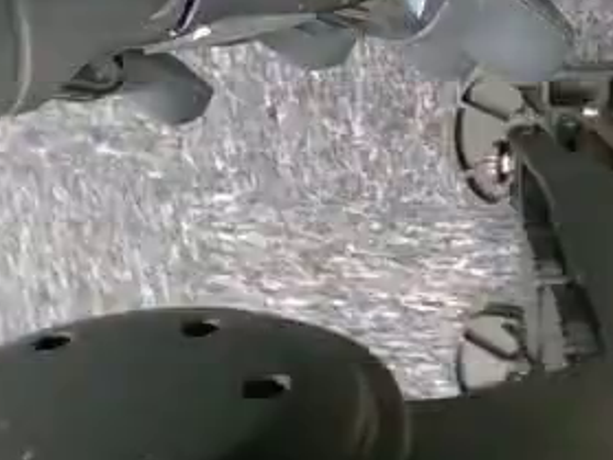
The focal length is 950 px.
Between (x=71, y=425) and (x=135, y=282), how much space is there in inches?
24.13

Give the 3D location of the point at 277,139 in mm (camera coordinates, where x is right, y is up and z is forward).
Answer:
(-19, 59, 636)

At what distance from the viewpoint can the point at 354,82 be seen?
592mm

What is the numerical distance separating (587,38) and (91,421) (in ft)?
1.365

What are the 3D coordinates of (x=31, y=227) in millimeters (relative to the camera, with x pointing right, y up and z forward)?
(-231, 1, 804)

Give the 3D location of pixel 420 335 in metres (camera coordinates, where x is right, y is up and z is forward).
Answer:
(0.076, -0.070, 0.619)

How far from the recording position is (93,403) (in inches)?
6.19

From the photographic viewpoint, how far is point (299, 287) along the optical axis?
0.664 metres

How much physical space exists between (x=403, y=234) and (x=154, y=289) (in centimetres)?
23.3

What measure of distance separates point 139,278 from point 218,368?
1.962 feet

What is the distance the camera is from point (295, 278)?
2.178ft

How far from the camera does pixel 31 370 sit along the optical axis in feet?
0.559

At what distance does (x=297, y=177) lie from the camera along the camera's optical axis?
0.636 meters

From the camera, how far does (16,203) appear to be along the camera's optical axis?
0.806 metres

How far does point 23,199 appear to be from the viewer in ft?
2.624

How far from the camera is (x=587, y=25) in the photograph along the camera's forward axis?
1.640ft
